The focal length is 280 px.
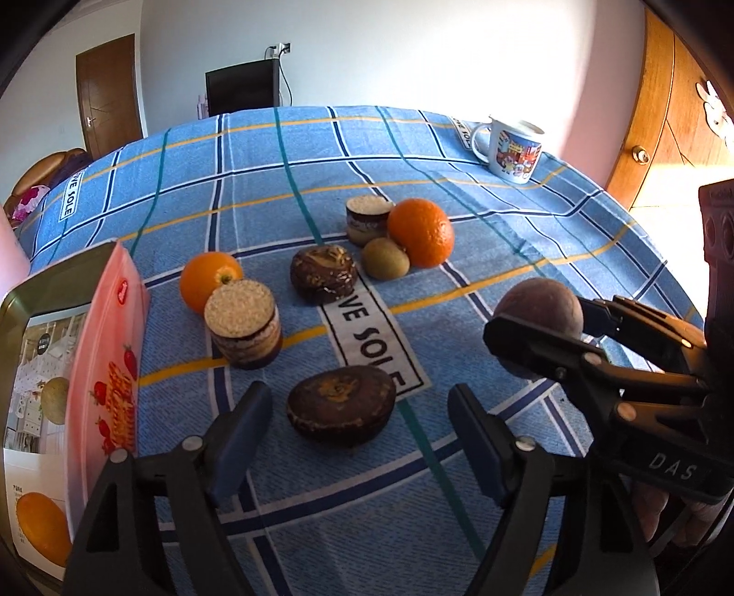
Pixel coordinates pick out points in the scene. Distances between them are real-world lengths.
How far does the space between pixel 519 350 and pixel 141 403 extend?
17.8 cm

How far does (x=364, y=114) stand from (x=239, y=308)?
1.200ft

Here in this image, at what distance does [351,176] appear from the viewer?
27.6cm

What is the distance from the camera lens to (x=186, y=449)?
2.54 inches

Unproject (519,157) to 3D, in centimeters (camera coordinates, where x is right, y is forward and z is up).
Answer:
(23.8, 31.9, 23.2)

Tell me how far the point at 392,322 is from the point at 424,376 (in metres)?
0.04

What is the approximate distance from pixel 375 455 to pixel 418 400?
0.03m

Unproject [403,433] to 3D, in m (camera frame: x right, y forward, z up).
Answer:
(0.019, 0.112, -0.052)

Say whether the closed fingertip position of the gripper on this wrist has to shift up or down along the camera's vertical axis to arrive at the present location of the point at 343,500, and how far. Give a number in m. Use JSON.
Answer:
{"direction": "down", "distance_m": 0.037}

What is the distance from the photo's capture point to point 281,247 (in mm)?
186

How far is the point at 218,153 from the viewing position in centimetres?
26.6

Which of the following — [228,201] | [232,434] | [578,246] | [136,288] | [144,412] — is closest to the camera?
[232,434]

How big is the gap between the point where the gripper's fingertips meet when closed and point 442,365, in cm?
4.4

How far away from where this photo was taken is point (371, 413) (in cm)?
9.2

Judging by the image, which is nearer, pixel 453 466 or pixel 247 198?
pixel 453 466

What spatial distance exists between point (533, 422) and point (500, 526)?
91 mm

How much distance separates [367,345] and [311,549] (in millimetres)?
99

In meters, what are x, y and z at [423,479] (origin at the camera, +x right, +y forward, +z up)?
(0.026, 0.099, -0.068)

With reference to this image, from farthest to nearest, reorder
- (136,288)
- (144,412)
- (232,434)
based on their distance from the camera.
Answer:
(136,288)
(144,412)
(232,434)

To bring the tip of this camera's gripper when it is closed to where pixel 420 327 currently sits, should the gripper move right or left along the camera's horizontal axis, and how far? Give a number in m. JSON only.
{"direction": "right", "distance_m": 0.034}

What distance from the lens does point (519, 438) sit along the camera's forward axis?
2.78 inches

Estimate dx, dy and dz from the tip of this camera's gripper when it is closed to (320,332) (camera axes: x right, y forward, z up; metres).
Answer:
(-0.019, 0.012, 0.025)

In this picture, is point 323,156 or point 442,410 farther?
point 323,156

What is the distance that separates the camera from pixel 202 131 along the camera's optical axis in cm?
26.5

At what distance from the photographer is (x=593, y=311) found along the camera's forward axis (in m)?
0.11

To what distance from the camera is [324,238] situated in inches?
7.78
